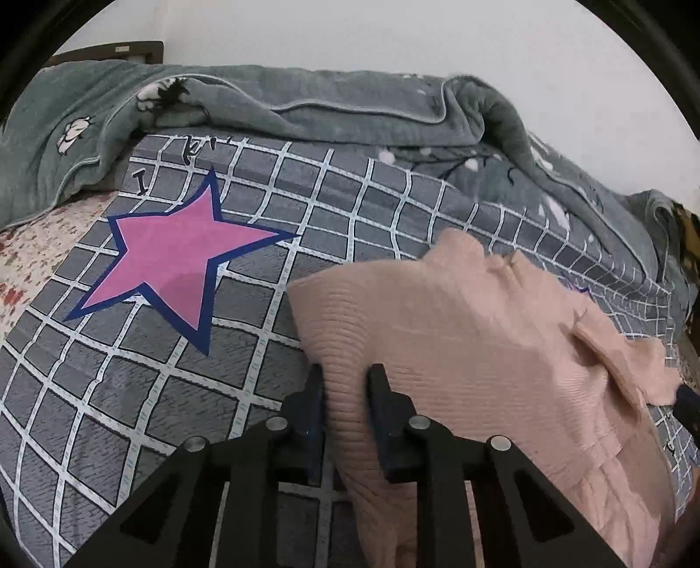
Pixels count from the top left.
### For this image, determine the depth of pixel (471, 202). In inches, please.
10.4

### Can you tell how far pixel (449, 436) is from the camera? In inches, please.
2.7

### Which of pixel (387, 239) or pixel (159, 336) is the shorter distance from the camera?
pixel (159, 336)

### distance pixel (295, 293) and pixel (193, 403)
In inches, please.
3.2

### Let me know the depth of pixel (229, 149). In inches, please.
8.2

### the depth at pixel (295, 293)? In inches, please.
6.0

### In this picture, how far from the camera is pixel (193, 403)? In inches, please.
4.0

